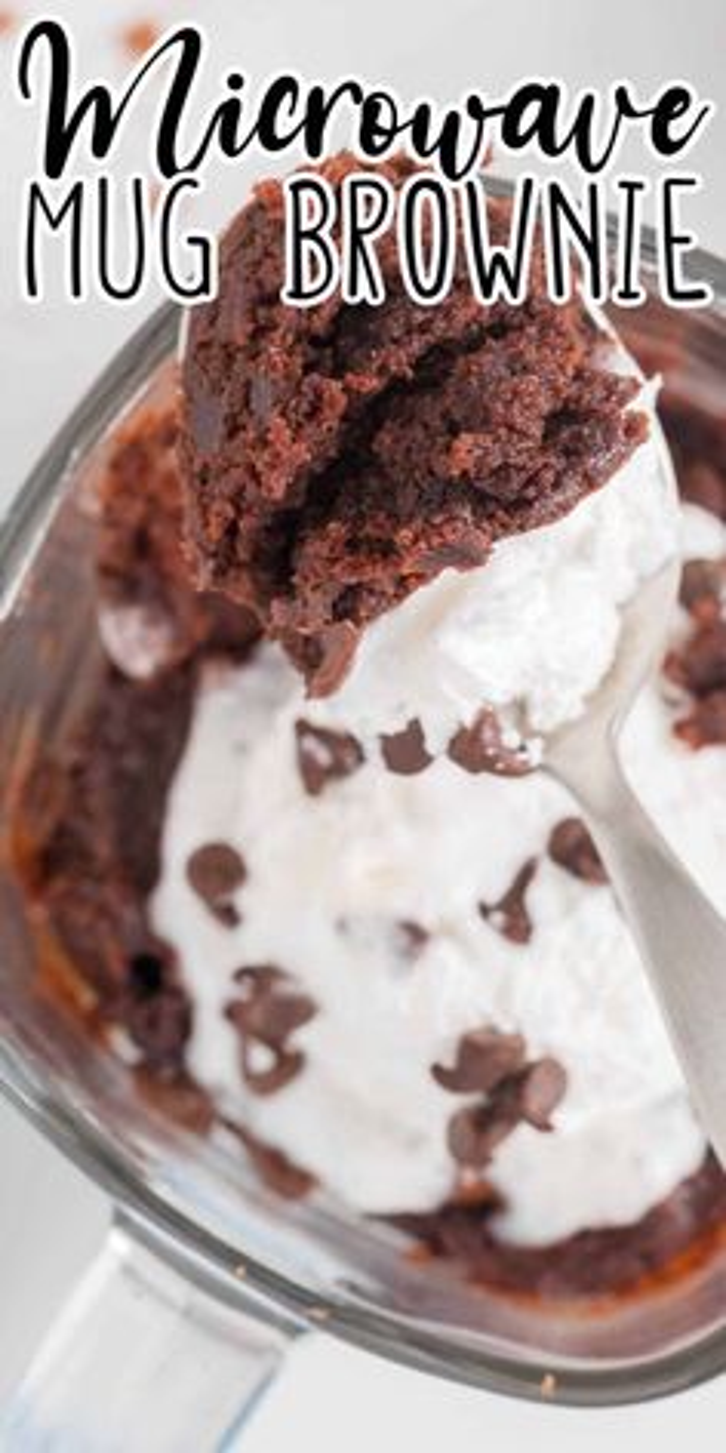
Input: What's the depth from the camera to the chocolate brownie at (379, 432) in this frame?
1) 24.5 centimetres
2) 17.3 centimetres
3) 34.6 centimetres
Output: 3
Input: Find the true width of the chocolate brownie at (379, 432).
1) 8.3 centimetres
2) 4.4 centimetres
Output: 2
